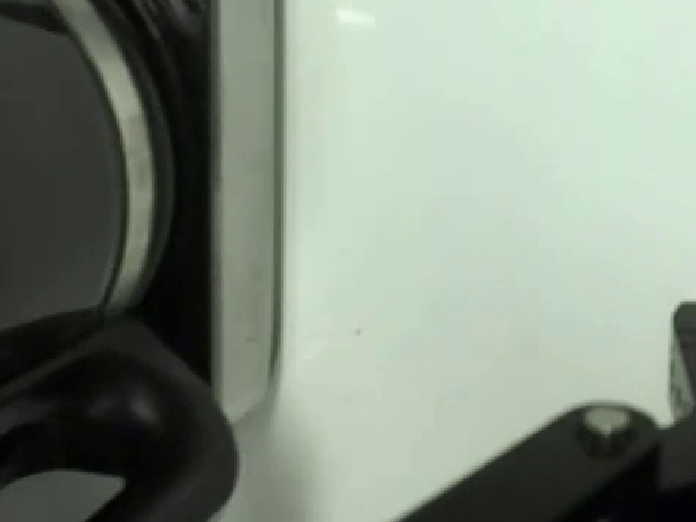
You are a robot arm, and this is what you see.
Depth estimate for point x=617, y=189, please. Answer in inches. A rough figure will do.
~12in.
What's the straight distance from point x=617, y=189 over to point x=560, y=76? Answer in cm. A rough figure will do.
~4cm.
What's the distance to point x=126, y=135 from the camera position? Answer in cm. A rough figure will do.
~28cm.
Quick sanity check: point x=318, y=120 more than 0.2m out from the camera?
Yes.
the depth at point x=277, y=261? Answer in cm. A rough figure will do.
~35cm.
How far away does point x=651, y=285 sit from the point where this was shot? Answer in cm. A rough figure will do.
~32cm.
